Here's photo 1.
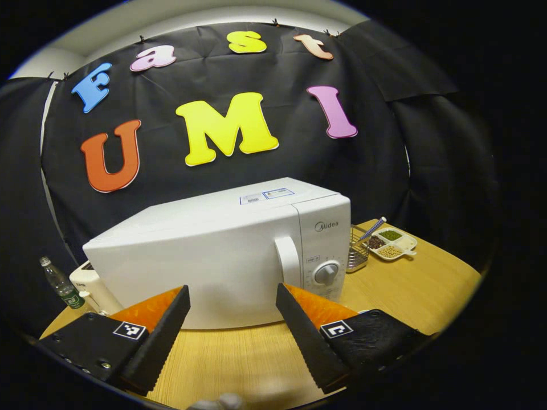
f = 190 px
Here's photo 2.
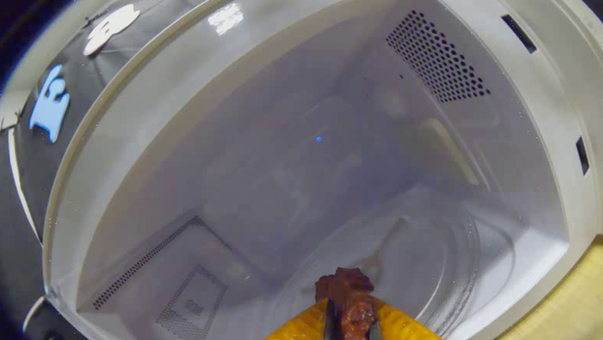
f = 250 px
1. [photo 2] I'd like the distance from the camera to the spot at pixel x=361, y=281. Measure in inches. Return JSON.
{"result_in": 5.1}
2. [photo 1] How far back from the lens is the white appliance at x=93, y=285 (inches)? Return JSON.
{"result_in": 7.1}
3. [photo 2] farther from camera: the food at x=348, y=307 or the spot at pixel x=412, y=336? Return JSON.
{"result": "food at x=348, y=307"}
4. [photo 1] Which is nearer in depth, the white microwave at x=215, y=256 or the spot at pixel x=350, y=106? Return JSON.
{"result": "white microwave at x=215, y=256"}
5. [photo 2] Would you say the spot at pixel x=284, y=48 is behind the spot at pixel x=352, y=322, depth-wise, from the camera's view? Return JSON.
{"result": true}
